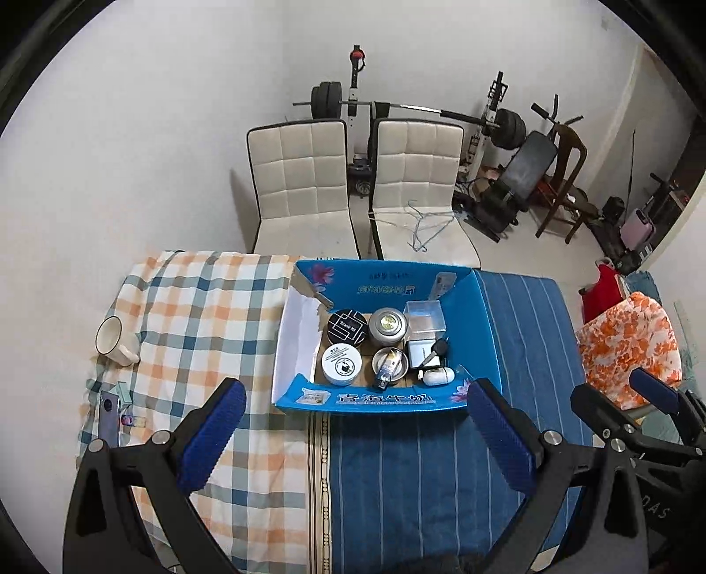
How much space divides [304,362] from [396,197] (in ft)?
3.144

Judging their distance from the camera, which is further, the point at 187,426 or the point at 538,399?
the point at 538,399

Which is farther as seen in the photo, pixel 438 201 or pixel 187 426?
pixel 438 201

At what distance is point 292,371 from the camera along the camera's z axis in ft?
1.443

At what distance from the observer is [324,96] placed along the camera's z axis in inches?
53.40

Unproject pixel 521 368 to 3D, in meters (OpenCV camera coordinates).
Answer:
(0.363, 0.149, 0.497)

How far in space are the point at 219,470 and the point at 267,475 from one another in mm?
93

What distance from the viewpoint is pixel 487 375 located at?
39.5cm

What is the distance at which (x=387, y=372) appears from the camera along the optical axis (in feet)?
1.480

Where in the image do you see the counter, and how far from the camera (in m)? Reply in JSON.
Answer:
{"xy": [419, 477], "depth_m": 0.388}

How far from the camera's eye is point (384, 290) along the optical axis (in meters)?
0.522

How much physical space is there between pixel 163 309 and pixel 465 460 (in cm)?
72.0

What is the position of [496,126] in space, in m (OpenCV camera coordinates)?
(1.019, -1.257, 1.459)

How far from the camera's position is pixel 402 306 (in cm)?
54.7

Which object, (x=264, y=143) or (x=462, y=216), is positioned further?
(x=462, y=216)

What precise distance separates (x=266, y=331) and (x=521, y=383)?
55.0cm

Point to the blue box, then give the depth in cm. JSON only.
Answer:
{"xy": [380, 400], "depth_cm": 40.4}

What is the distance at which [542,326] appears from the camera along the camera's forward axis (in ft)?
1.811

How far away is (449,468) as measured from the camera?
0.395 metres
